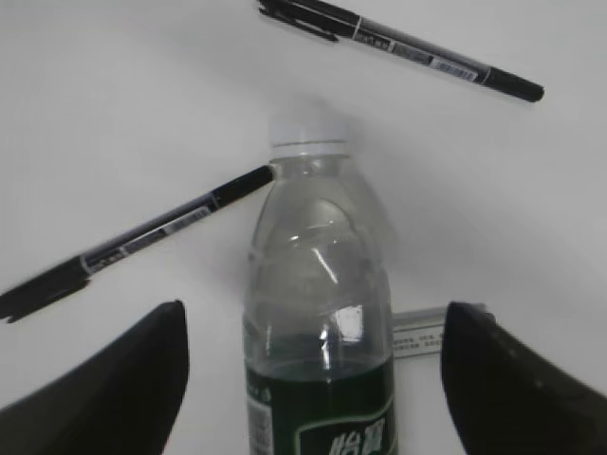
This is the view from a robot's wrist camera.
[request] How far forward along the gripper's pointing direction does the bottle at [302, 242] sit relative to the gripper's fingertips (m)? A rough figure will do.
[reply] 0.09 metres
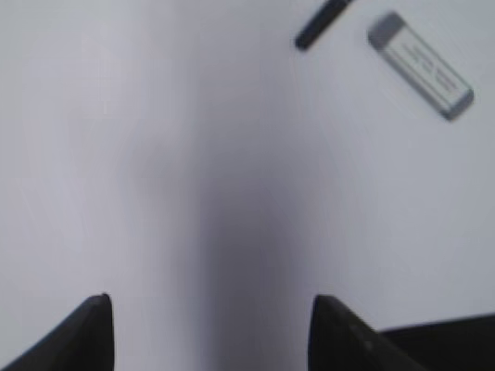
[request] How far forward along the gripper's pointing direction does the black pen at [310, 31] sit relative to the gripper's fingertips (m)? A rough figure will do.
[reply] 0.12 metres
